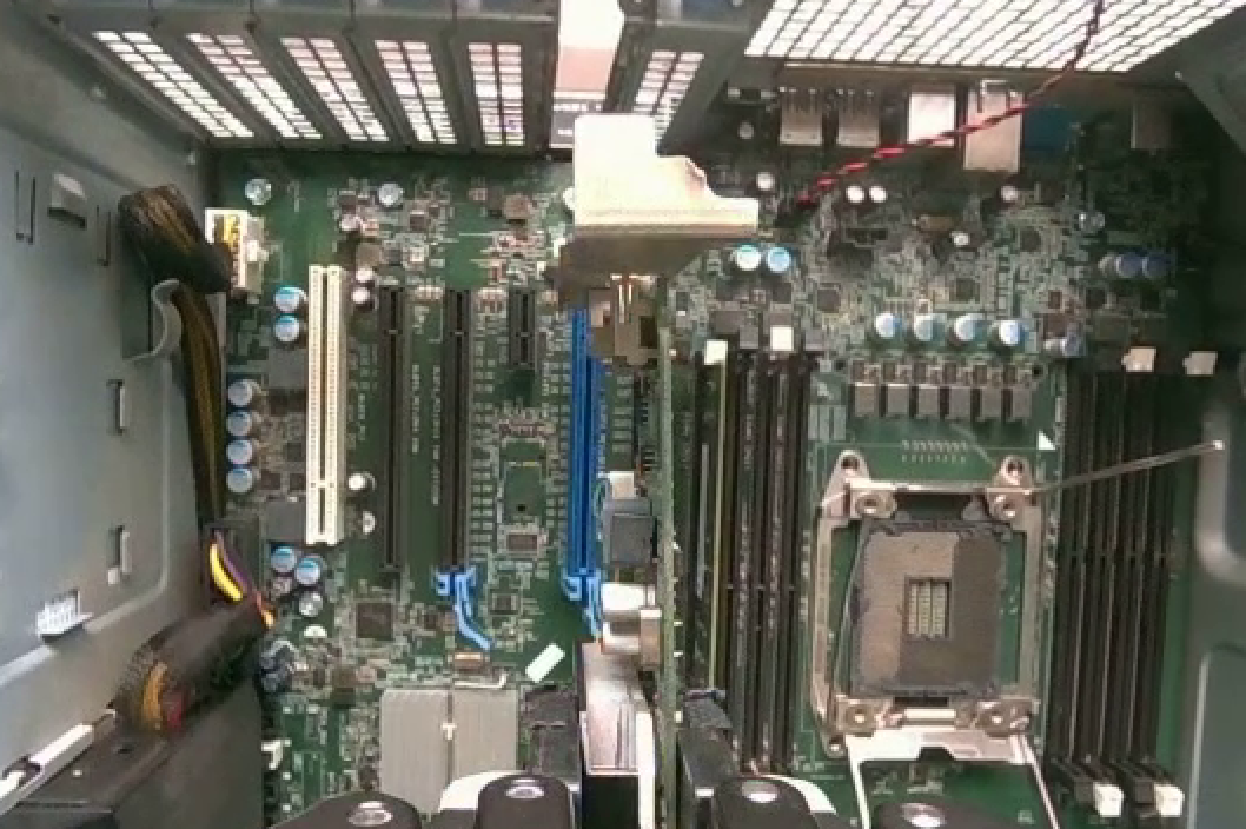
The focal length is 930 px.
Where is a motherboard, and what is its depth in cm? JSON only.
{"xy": [443, 453], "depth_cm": 29.6}
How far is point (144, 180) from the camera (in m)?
0.251
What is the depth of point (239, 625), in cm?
24.4
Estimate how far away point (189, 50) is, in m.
0.206
